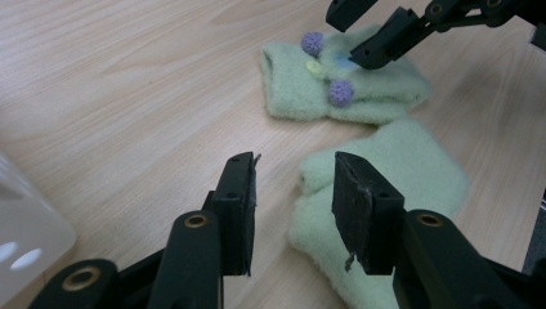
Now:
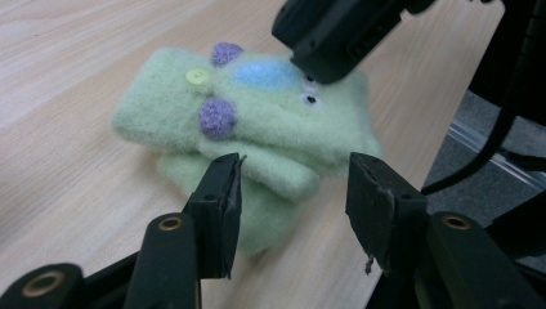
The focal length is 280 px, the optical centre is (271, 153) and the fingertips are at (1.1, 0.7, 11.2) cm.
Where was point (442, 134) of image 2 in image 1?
[537, 202]
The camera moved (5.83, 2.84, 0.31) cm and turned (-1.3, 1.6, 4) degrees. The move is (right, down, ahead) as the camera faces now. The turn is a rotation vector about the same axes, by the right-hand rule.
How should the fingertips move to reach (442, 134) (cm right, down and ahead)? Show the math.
In image 1: (537, 202)
Lens distortion: small
Without the rotation = (537, 202) rotated by (1.3, -1.6, -4) degrees = (524, 176)
Disparity in x = 524 − 442 = 82 px
Pixels from centre = 524 − 271 = 253 px
Depth = (focal length × move right − pixels from centre × move ahead) / disparity = (280 × 5.83 − 253 × 0.31) / 82 = (1632.4 − 78.43) / 82 = 1553.97 / 82 = 19.0 cm
Right of the camera = (x − centre x) × depth / focal length = (442 − 271) × 19.0 / 280 = 11.6 cm
Down from the camera = (y − centre y) × depth / focal length = (134 − 153) × 19.0 / 280 = -1.3 cm
Offset = (right, down, depth) − fingertips = (11.6, -1.3, 19.0) − (1.1, 0.7, 11.2) = (10.5, -2.0, 7.8) cm
Between the fingers? no
